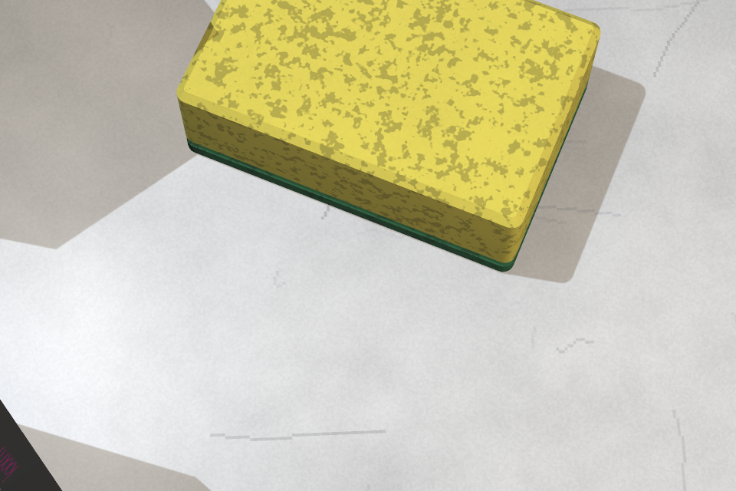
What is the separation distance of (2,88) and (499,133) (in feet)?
0.451

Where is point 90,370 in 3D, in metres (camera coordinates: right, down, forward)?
(-0.070, 0.032, 0.481)

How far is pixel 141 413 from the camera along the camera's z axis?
477mm

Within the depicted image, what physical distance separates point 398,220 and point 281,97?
0.045m

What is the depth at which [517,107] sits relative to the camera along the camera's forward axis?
1.533 ft

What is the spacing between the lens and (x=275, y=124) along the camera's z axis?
466 millimetres

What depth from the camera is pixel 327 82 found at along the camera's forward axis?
47.0 centimetres

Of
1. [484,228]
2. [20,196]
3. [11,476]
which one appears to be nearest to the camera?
[11,476]

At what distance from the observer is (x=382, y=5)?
1.565 ft

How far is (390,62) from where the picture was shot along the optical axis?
472mm

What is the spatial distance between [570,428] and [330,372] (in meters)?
0.062

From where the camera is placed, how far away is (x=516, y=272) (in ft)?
1.607

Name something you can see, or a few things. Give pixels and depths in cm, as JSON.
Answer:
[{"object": "sponge", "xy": [395, 108], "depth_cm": 46.7}]

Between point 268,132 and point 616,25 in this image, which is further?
point 616,25

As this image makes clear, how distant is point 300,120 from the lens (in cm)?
46.6

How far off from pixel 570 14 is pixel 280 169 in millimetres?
83

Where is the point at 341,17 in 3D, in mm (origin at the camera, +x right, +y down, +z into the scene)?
(-7, -57, 476)
